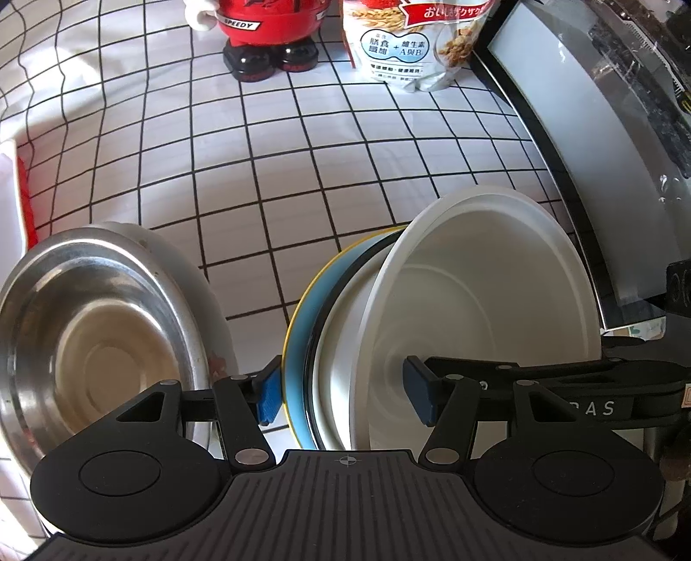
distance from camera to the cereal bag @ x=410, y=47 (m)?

0.222 m

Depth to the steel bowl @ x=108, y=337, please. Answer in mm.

174 mm

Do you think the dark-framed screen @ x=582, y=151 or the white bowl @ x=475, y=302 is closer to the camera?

The white bowl

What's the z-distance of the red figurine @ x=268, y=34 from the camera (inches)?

7.8 in

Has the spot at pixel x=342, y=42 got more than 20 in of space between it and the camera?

No

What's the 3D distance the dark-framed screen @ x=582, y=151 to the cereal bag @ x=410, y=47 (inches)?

7.5 in

